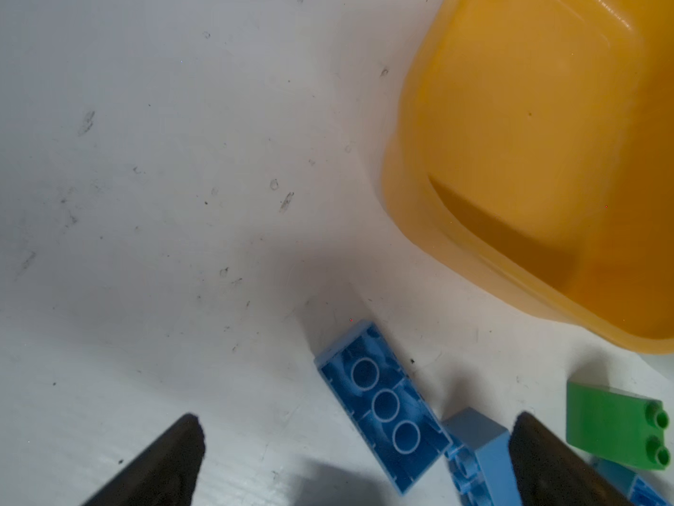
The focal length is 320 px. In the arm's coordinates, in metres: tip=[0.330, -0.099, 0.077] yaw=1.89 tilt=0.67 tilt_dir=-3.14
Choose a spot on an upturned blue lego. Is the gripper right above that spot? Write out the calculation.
Upturned blue lego: pixel (386, 405)
Going straight down, the gripper lands at: (325, 389)
Offset right in the picture ≈ 0.028 m
Offset up in the picture ≈ -0.008 m
Picture right, in the arm's axes = (cos(yaw), sin(yaw)) = (cos(1.89), sin(1.89)) = (-0.314, 0.949)
Picture up, in the arm's axes = (-sin(yaw), cos(yaw)) = (-0.949, -0.314)
Move = offset right × picture right + offset up × picture up = 0.028 × (-0.314, 0.949) + (-0.008) × (-0.949, -0.314) = (-0.001, 0.029) m
Goal = tip + move = (0.330, -0.099) + (-0.001, 0.029) = (0.329, -0.070) m
Distance to move = √((-0.001)² + 0.029²) = 0.029 m
Lined up (within 0.02 m)? 0.029 ≥ 0.02, so no
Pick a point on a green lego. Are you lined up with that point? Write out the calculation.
Green lego: pixel (611, 426)
Going straight down, the gripper lands at: (325, 389)
Offset right in the picture ≈ 0.152 m
Offset up in the picture ≈ -0.026 m
Picture right, in the arm's axes = (cos(yaw), sin(yaw)) = (cos(1.89), sin(1.89)) = (-0.314, 0.949)
Picture up, in the arm's axes = (-sin(yaw), cos(yaw)) = (-0.949, -0.314)
Move = offset right × picture right + offset up × picture up = 0.152 × (-0.314, 0.949) + (-0.026) × (-0.949, -0.314) = (-0.023, 0.152) m
Goal = tip + move = (0.330, -0.099) + (-0.023, 0.152) = (0.307, 0.053) m
Distance to move = √((-0.023)² + 0.152²) = 0.154 m
Lined up (within 0.02 m)? 0.154 ≥ 0.02, so no
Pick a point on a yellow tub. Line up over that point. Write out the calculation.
Yellow tub: pixel (566, 139)
Going straight down, the gripper lands at: (325, 389)
Offset right in the picture ≈ 0.159 m
Offset up in the picture ≈ 0.133 m
Picture right, in the arm's axes = (cos(yaw), sin(yaw)) = (cos(1.89), sin(1.89)) = (-0.314, 0.949)
Picture up, in the arm's axes = (-sin(yaw), cos(yaw)) = (-0.949, -0.314)
Move = offset right × picture right + offset up × picture up = 0.159 × (-0.314, 0.949) + 0.133 × (-0.949, -0.314) = (-0.176, 0.109) m
Goal = tip + move = (0.330, -0.099) + (-0.176, 0.109) = (0.154, 0.010) m
Distance to move = √((-0.176)² + 0.109²) = 0.207 m
Lined up before moving (within 0.02 m)? 0.207 ≥ 0.02, so no
